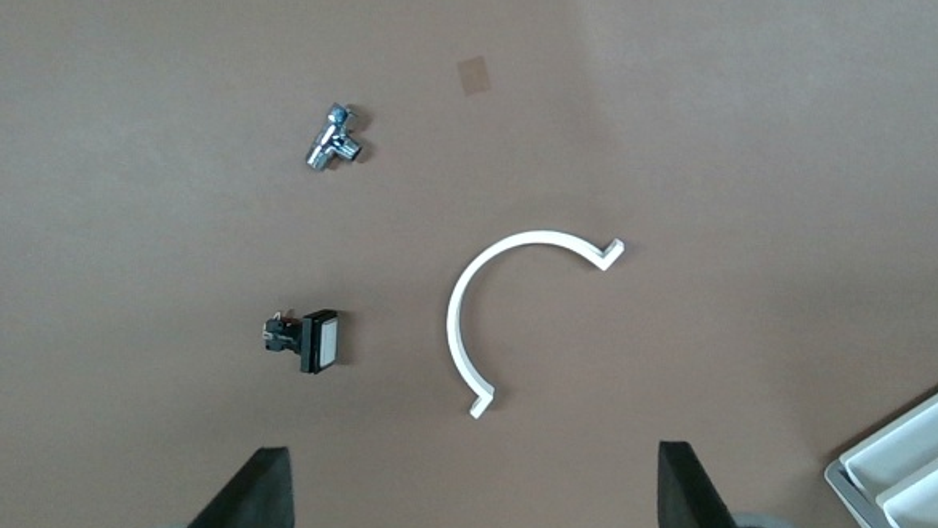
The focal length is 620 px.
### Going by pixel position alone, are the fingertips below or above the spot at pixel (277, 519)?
Above.

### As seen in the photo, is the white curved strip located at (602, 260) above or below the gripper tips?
Above.

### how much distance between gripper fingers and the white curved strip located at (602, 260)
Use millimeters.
367 millimeters.

